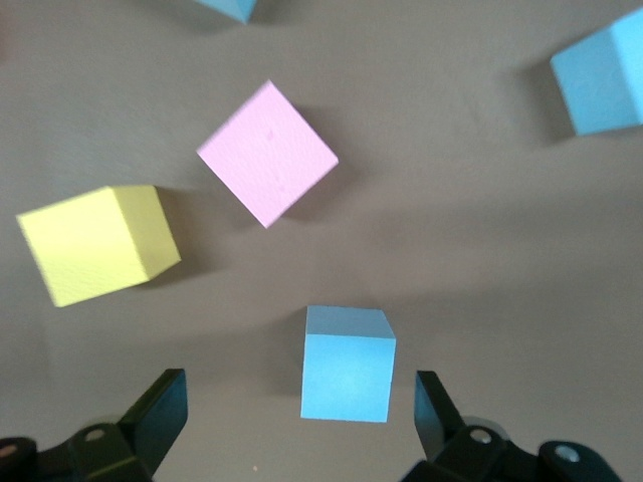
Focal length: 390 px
Working leftmost-first in the camera view, which should be grasped before the other, the pink block near (266,155) or the yellow cube near (101,241)?
=> the yellow cube
If a pointer landed on the yellow cube near (101,241) when it was meant for the light blue block near (349,348), which direction would correct it, left or right?
=> right
